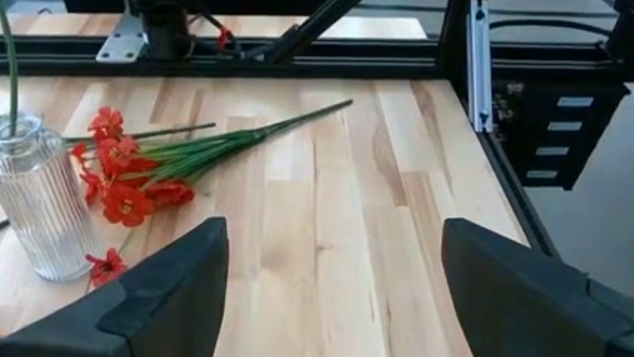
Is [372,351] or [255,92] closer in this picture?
[372,351]

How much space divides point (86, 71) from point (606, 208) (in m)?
1.714

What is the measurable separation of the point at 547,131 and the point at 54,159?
1.985ft

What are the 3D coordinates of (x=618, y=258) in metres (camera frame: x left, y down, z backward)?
(-0.930, 0.246, -1.532)

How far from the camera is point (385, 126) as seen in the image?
21.01 inches

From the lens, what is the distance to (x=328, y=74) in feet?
1.966

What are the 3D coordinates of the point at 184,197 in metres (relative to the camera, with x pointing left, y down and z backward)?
(0.120, 0.017, -0.430)

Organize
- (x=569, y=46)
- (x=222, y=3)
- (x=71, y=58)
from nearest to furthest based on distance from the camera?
(x=71, y=58) < (x=569, y=46) < (x=222, y=3)

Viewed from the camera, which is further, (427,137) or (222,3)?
(222,3)

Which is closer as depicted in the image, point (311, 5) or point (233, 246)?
point (233, 246)

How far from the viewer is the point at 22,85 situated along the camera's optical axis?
556 millimetres

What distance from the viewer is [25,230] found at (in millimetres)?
329

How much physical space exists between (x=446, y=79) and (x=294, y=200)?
29.0 centimetres

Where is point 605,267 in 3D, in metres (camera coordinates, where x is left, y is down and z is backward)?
(-0.872, 0.268, -1.505)

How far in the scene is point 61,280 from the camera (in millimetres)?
367

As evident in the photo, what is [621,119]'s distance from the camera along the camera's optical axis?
2091 millimetres

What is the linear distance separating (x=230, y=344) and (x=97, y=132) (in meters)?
0.233

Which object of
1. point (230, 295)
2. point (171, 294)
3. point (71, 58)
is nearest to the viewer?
point (171, 294)

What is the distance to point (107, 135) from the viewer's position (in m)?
0.432

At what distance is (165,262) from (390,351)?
0.963 feet

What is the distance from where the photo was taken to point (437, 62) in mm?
604

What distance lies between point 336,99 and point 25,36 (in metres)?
0.423

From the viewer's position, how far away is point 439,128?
53.9 centimetres
